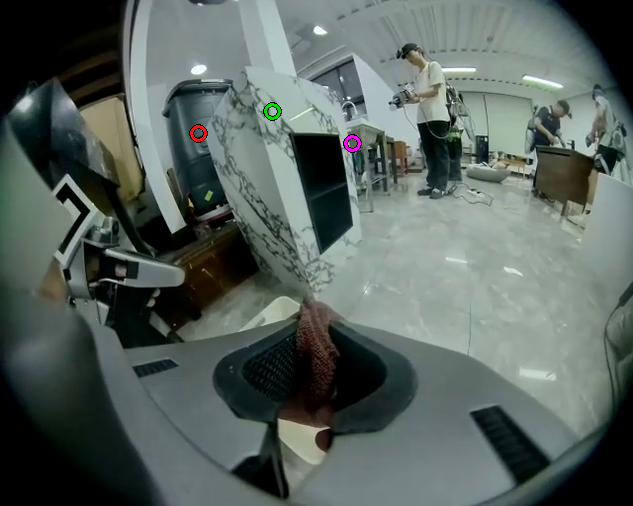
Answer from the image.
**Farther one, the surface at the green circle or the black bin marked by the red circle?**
the black bin marked by the red circle

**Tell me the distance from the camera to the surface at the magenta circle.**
52.4 in

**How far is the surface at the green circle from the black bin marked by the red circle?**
31.9 in

